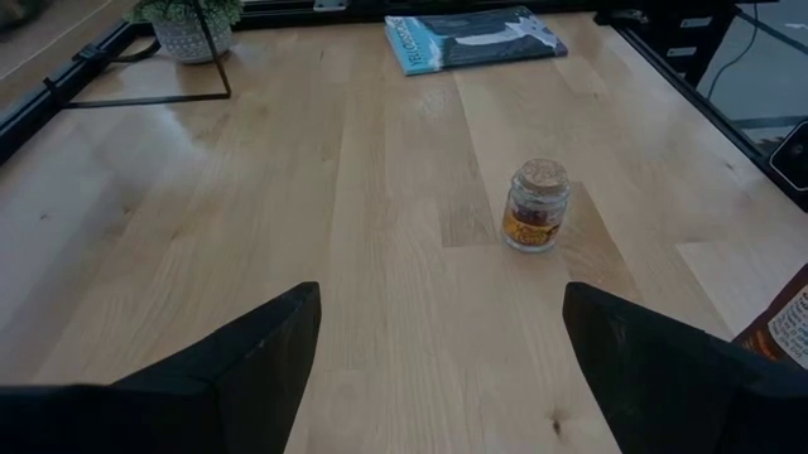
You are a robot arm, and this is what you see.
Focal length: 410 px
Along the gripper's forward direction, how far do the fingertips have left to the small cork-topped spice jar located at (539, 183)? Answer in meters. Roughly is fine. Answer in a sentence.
Along the gripper's pointing direction, the small cork-topped spice jar located at (539, 183) lies ahead of the fingertips by 0.16 meters.

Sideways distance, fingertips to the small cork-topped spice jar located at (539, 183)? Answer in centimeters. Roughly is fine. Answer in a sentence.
The off-center distance of the small cork-topped spice jar located at (539, 183) from the gripper centerline is 8 centimeters right.

